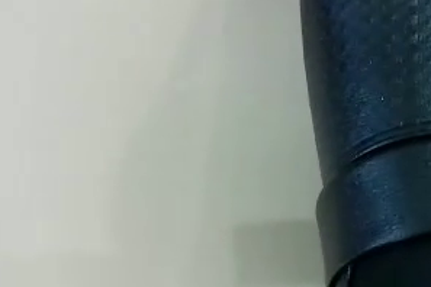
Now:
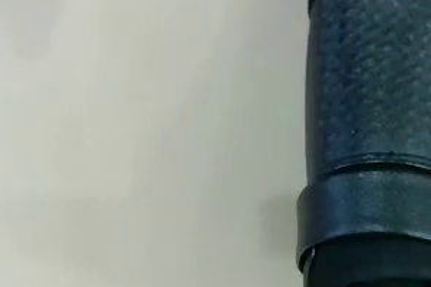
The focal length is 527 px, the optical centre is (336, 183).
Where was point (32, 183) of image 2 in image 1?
out of view
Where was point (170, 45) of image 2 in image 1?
out of view
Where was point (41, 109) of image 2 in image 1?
out of view
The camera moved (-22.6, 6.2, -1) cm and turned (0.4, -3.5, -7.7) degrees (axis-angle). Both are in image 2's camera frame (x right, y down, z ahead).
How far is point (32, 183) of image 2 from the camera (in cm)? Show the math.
In image 1: out of view, so can't triangulate
Estimated depth ≈ 26.5 cm
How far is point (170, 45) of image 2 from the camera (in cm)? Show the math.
In image 1: out of view, so can't triangulate
Estimated depth ≈ 23.7 cm
